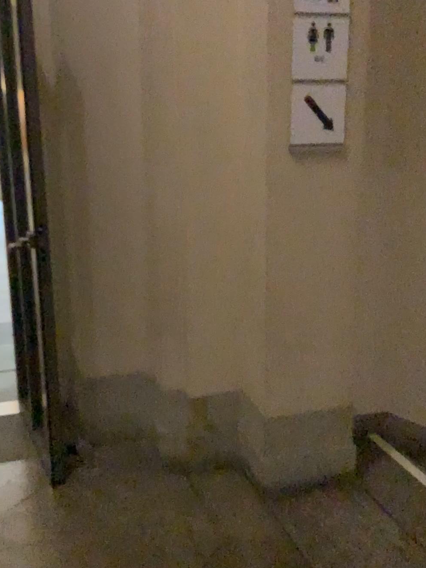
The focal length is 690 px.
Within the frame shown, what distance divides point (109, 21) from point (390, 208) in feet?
4.74

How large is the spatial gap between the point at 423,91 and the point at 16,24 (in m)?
1.70

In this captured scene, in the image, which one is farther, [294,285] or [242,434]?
[242,434]

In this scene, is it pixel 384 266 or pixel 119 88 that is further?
pixel 384 266

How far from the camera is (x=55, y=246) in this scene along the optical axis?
9.77 feet

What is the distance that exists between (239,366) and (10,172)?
1.20 metres

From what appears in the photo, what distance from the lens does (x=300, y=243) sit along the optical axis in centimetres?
259

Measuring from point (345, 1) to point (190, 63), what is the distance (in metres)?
0.60

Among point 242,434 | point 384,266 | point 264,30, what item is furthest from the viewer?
point 384,266

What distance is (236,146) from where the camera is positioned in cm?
270

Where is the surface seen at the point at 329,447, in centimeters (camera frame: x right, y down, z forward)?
(48, 67, 284)

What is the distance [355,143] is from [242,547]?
5.43ft

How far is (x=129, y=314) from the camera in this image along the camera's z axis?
314 cm

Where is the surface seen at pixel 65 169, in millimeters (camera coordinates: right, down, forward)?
(-618, -478, 2897)

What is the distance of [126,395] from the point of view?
3.21 metres

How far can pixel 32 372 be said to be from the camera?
3.15m

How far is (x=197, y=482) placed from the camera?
9.47ft

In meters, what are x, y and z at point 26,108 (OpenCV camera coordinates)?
(-0.68, -0.64, 2.53)

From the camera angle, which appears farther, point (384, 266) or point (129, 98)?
point (384, 266)

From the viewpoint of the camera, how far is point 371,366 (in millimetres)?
3253

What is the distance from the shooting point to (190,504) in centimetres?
272

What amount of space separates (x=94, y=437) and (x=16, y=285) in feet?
2.78

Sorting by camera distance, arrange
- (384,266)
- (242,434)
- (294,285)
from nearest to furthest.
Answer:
(294,285), (242,434), (384,266)
